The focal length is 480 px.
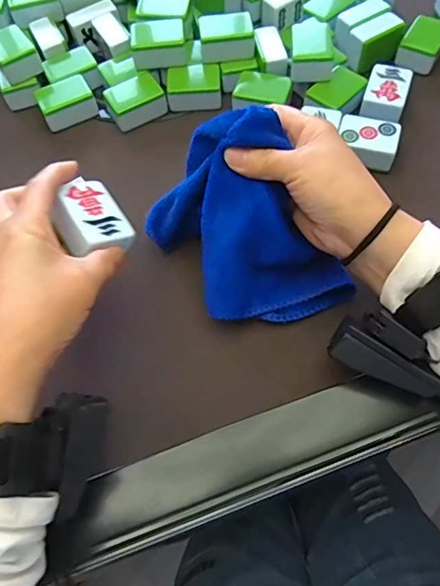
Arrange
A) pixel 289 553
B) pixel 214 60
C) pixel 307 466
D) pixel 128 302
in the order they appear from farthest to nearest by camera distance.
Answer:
pixel 289 553 → pixel 214 60 → pixel 128 302 → pixel 307 466

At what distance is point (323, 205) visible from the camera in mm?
302

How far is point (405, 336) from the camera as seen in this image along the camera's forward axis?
29.9 centimetres

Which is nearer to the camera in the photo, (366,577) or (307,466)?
(307,466)

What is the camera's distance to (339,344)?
12.31 inches

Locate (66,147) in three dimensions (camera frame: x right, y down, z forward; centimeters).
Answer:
(-15.1, -14.3, 47.0)

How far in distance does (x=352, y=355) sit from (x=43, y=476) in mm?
200

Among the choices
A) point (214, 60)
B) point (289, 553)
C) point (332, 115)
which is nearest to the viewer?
point (332, 115)

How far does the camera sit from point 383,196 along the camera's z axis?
306 millimetres

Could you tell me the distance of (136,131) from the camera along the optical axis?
47.7cm

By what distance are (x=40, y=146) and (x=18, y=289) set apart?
10.83 inches

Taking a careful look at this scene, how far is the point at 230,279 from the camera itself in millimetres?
351

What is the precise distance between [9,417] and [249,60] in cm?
40.0

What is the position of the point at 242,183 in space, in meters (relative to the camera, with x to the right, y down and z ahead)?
(0.016, -0.078, 0.338)

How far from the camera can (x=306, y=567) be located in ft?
1.812

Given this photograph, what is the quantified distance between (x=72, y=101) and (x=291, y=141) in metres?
0.249

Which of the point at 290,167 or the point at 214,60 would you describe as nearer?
the point at 290,167

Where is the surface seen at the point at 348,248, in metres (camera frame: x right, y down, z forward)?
(0.085, -0.029, 0.316)

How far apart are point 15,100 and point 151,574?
35.65 inches

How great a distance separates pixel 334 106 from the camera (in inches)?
17.35

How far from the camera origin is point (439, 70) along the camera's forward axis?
19.52 inches

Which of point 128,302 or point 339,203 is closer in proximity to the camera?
point 339,203

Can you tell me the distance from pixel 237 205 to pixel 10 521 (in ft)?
0.774
